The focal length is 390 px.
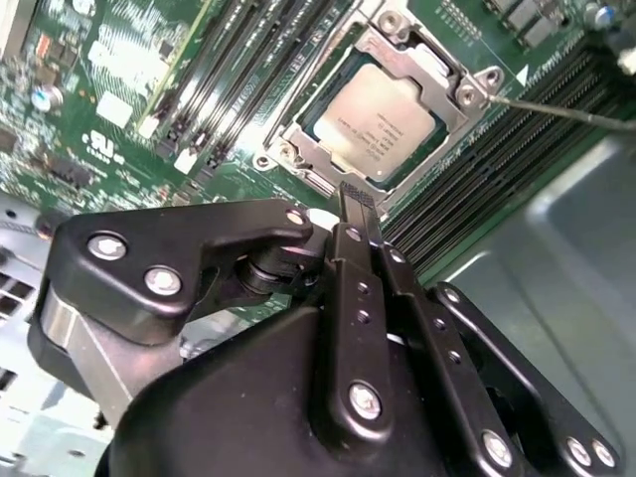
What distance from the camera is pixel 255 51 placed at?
0.160 m

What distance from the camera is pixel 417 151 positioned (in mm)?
181

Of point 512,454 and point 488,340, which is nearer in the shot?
point 512,454

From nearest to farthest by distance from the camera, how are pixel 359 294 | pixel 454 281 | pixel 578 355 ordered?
1. pixel 359 294
2. pixel 578 355
3. pixel 454 281

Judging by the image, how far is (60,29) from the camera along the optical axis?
157mm

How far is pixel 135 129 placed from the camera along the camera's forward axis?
18.0 centimetres

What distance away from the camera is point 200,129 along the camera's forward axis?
175 mm

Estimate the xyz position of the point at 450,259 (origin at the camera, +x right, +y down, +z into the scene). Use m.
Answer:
(0.075, 0.013, 0.222)

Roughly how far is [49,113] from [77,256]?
0.148 meters

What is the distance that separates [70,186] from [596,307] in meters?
0.242

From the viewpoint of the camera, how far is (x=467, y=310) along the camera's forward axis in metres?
0.116

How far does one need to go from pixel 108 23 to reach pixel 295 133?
0.086 meters

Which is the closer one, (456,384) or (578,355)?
(456,384)

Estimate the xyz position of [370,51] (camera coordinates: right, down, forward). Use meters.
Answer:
(0.021, -0.073, 0.155)

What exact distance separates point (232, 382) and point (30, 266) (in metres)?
0.243

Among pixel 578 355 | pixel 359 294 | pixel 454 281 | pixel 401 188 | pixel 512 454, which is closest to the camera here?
pixel 512 454

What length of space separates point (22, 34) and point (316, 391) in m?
0.182

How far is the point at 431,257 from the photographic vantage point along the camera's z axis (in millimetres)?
218

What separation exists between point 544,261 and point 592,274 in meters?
0.022

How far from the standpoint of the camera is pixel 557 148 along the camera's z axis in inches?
7.32

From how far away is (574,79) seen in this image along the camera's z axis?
16.7 cm

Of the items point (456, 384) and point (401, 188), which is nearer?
point (456, 384)

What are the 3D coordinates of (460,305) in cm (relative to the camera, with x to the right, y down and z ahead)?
(4.3, 2.1, 11.7)
